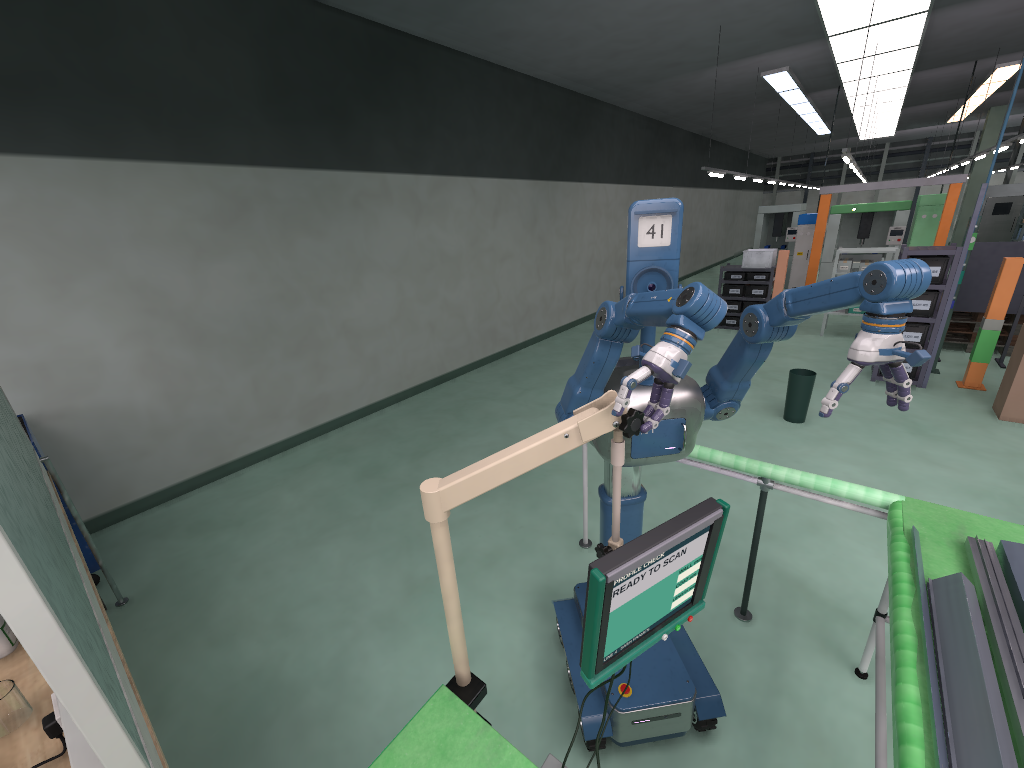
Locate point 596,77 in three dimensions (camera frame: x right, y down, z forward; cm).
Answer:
(119.6, -434.0, 596.4)

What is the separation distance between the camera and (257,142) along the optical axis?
336.9 cm

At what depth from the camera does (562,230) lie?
6923 millimetres

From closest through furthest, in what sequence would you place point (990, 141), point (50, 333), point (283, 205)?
1. point (50, 333)
2. point (283, 205)
3. point (990, 141)

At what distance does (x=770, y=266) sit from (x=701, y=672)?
246.52 inches

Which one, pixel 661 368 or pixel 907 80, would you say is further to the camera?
pixel 907 80

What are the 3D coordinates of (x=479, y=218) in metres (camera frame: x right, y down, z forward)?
(-0.418, -2.127, 5.415)

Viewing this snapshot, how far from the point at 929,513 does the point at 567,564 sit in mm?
1602

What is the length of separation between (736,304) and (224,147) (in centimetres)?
674.9

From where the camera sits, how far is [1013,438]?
131.19 inches

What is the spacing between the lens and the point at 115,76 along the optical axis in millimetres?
2700

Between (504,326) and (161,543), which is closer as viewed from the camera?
(161,543)

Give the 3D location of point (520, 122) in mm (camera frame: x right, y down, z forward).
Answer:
(115, -3540, 5702)

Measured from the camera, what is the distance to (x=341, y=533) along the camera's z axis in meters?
2.82

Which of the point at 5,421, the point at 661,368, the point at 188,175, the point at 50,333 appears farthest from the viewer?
the point at 188,175

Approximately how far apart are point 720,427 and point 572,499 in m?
1.74

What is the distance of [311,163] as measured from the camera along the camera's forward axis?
3713 millimetres

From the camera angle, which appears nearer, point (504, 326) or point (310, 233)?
point (310, 233)

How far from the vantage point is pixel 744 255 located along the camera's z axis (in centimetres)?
640.4

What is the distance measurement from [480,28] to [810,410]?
4.96 meters

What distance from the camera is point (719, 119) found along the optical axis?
9.39 metres

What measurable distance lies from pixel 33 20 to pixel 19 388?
2141mm

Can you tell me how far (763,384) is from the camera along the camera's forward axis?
4.67 metres
